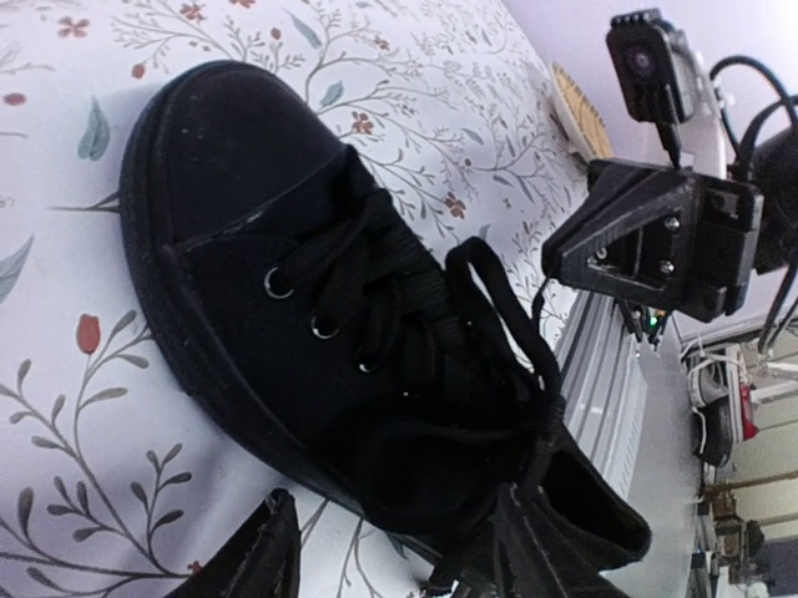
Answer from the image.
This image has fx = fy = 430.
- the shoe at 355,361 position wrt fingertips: Left: 1.1 cm; up: 2.0 cm; forward: 3.4 cm
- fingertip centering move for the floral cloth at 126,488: Left: 7.3 cm; down: 0.0 cm
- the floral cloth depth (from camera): 9.2 cm
